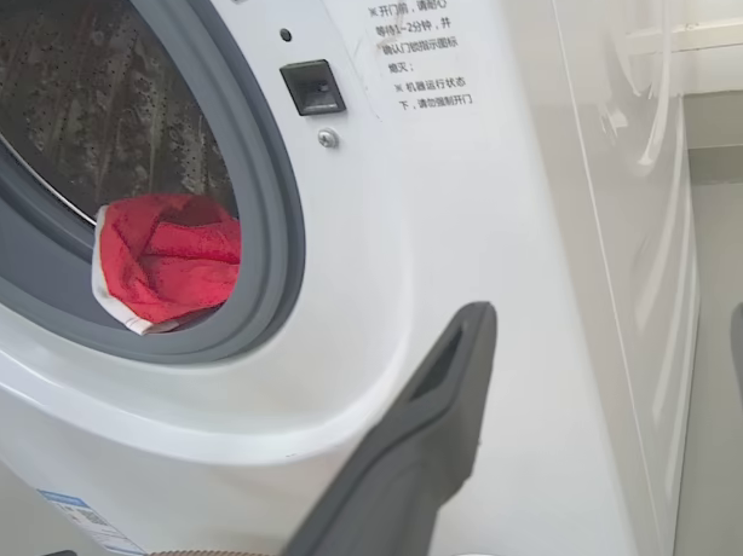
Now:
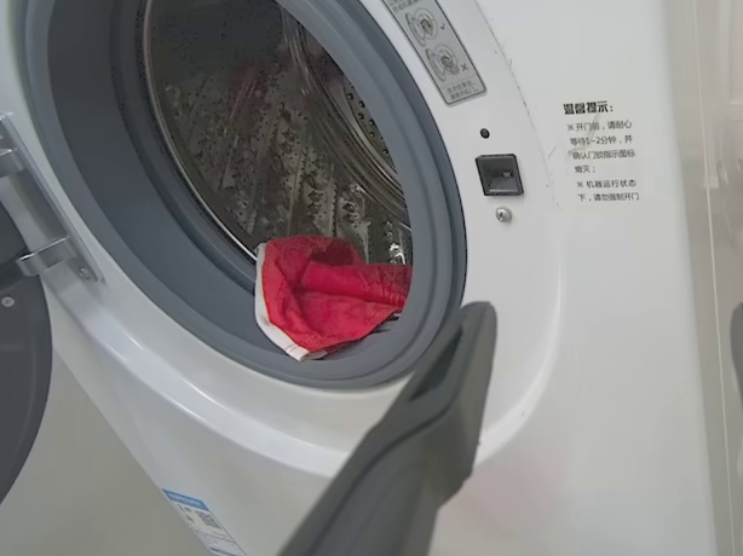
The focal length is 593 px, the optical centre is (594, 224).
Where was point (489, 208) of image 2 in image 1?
[309, 131]
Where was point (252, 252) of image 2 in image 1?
[91, 216]
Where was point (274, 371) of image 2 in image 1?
[113, 348]
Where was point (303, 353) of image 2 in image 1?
[145, 326]
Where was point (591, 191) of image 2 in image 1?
[413, 96]
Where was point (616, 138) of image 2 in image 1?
[431, 23]
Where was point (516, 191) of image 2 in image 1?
[336, 107]
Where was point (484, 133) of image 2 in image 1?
[285, 35]
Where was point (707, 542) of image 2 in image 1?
[609, 494]
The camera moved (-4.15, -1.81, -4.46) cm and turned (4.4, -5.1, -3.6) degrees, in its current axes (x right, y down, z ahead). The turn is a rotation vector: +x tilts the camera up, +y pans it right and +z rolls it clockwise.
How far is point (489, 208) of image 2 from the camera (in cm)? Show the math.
Same point in image 1: (309, 131)
Lens distortion: small
Corrected for the turn = (309, 131) rotated by (-4.4, 5.1, 3.6) degrees = (378, 165)
Disparity in x = 378 − 489 = -111 px
Pixels from centre = 378 − 594 = -216 px
Depth = (focal length × move right − pixels from centre × move ahead) / disparity = (593 × (-4.15) − (-216) × (-4.46)) / (-111) = (-2460.95 − 963.36) / (-111) = -3424.31 / (-111) = 30.8 cm
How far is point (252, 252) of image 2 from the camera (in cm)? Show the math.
Same point in image 1: (91, 216)
Lens distortion: too large to triangulate
Depth ≈ 51.4 cm
